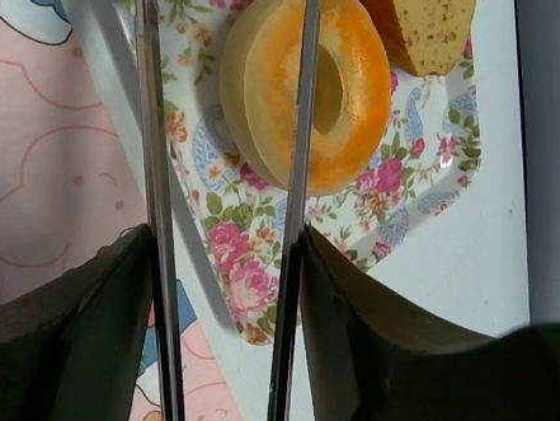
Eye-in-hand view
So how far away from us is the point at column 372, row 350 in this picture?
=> The depth of the point at column 372, row 350 is 6.5 centimetres.
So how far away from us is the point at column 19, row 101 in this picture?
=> The depth of the point at column 19, row 101 is 17.5 centimetres.
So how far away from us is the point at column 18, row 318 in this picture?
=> The depth of the point at column 18, row 318 is 7.7 centimetres.
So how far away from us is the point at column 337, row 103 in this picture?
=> The depth of the point at column 337, row 103 is 22.6 centimetres.
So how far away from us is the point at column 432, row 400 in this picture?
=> The depth of the point at column 432, row 400 is 5.2 centimetres.
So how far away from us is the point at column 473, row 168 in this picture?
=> The depth of the point at column 473, row 168 is 35.1 centimetres.
